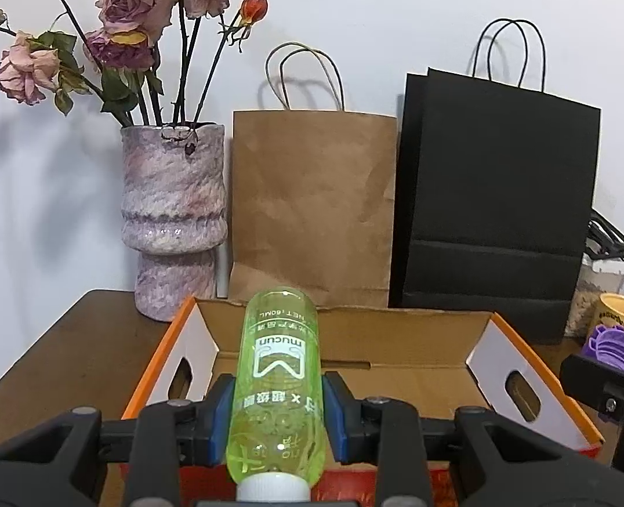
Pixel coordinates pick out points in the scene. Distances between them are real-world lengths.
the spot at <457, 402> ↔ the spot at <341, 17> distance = 49 centimeters
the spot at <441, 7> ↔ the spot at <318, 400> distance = 57 centimeters
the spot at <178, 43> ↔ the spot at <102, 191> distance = 24 centimeters
